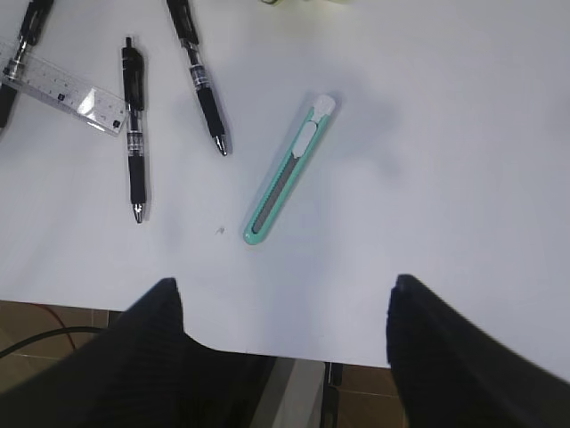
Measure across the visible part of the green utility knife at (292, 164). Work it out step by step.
Physical size: about 12.7 cm
Endpoints: (250, 243), (329, 97)
Apparent size = sqrt((329 - 250)^2 + (243 - 97)^2) = 166 px
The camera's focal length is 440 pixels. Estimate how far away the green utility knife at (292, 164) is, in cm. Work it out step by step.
Depth = focal length * physical size / apparent size = 440 * 12.7 / 166 = 33.7 cm
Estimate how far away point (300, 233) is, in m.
0.34
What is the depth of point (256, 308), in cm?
35.0
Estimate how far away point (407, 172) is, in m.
0.33
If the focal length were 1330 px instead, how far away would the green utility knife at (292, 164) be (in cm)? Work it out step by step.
Depth = focal length * physical size / apparent size = 1330 * 12.7 / 166 = 101.8 cm
